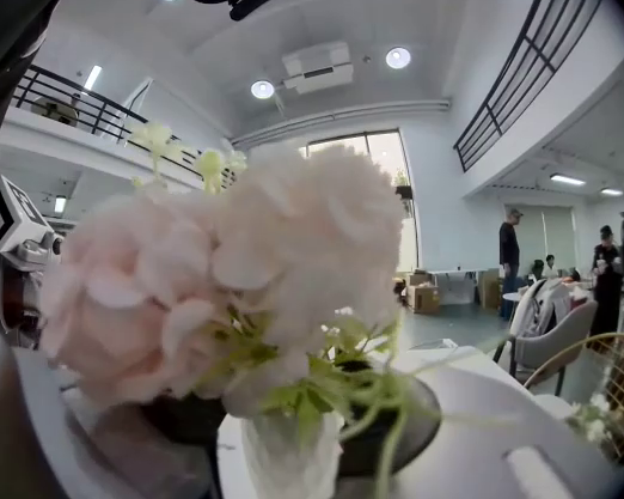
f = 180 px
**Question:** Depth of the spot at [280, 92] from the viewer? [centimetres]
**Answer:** It's roughly 418 centimetres from the lens.

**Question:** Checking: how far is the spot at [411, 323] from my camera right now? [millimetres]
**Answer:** 2717 millimetres or so.

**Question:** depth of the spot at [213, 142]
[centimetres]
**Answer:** 436 centimetres, roughly.

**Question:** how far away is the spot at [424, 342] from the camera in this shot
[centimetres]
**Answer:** It's about 200 centimetres away.

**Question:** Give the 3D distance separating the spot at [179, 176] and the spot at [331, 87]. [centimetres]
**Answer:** Around 481 centimetres.

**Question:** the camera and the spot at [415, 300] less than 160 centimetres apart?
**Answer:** no

